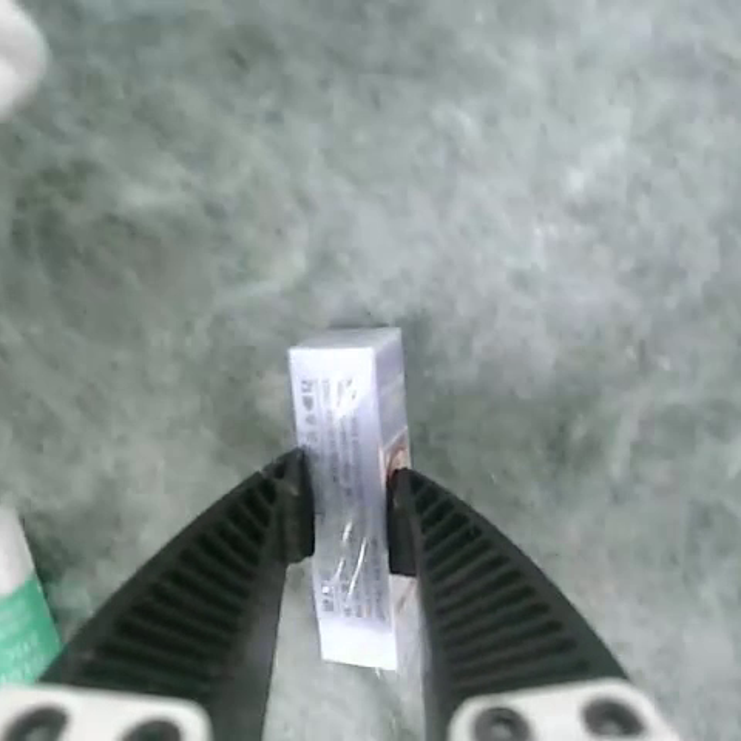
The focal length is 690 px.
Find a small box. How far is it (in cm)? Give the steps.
Location: (343, 385)
Edges: (343, 329), (371, 668)
Size in pixels = √((371 − 343)² + (668 − 329)²) = 340 px
Physical size ≈ 6.2 cm
Depth = focal length × physical size / size in pixels = 690 × 6.2 / 340 = 12.6 cm
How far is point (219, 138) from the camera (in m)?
0.121
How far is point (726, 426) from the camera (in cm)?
13.6
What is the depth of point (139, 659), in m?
0.084
